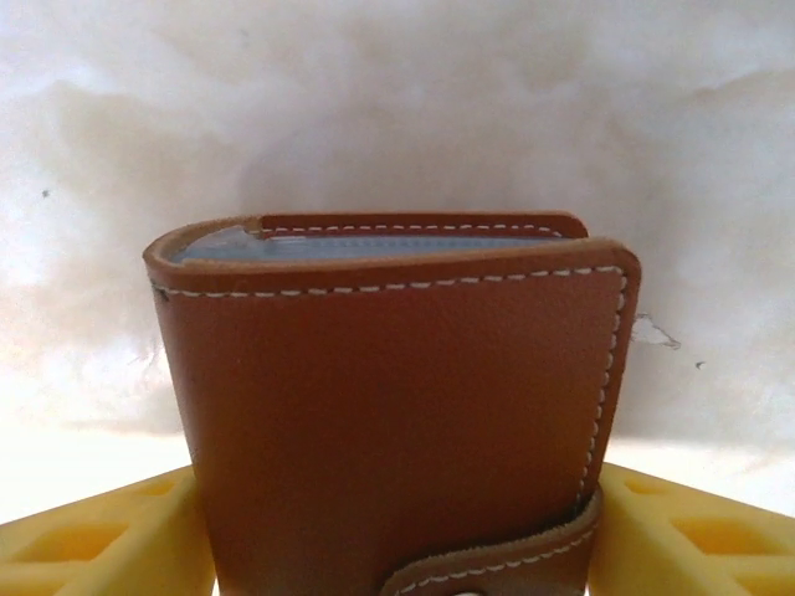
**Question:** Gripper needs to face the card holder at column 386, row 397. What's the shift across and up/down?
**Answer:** Left by 0.2 cm and up by 3.0 cm

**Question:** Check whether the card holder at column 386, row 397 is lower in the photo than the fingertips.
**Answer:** No

